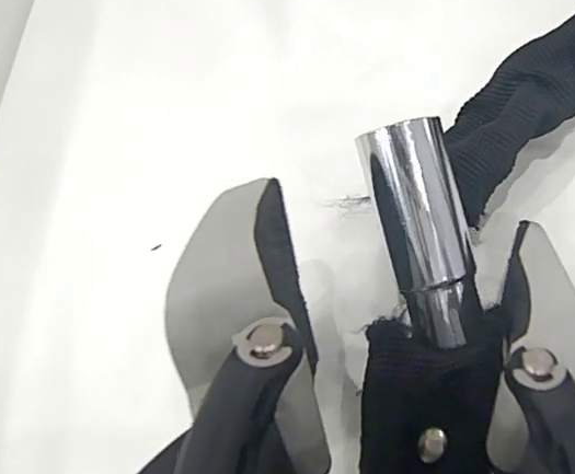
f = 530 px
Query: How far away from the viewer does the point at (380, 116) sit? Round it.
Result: I'd estimate 16 cm.
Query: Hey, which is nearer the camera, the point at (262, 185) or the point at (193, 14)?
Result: The point at (262, 185) is closer to the camera.
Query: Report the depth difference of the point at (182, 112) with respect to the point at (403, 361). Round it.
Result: 8 cm behind.
